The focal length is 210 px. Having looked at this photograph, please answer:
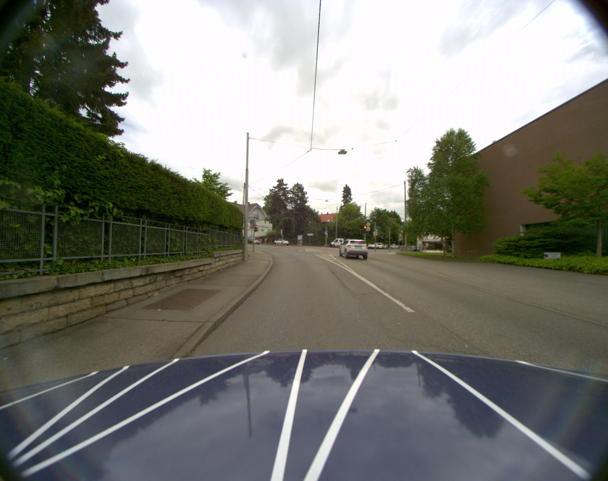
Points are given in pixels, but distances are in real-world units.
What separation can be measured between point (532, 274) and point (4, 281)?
17.4 metres

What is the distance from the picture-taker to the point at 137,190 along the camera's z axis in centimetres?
448

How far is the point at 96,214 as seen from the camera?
12.4ft

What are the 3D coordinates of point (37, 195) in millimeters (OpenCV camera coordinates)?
(-3609, -639, 2878)

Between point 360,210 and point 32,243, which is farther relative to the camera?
point 360,210

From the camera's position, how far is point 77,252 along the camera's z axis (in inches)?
141

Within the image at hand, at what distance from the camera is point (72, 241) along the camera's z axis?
350cm

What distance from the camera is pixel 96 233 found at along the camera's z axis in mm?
3874

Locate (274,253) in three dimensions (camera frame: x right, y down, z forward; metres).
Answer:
(-3.70, 1.23, 25.71)

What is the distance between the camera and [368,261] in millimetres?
16761

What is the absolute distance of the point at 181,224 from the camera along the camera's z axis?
630 centimetres

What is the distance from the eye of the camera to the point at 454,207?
62.2 ft

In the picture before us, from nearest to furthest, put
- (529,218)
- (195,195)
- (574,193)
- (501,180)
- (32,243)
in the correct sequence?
1. (32,243)
2. (195,195)
3. (574,193)
4. (529,218)
5. (501,180)

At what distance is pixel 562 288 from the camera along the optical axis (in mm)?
7897

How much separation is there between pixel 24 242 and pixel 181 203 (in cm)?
334

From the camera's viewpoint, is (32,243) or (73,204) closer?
(32,243)

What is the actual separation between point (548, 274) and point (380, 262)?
874 centimetres

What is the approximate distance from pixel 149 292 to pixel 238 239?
8606 mm

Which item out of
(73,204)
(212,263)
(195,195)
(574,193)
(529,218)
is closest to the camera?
(73,204)

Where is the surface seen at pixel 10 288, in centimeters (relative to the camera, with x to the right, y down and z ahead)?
(-374, 58, 271)

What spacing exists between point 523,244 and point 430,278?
8.21 meters

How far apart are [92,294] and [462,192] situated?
2091 cm

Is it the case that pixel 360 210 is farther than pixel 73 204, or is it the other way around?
pixel 360 210
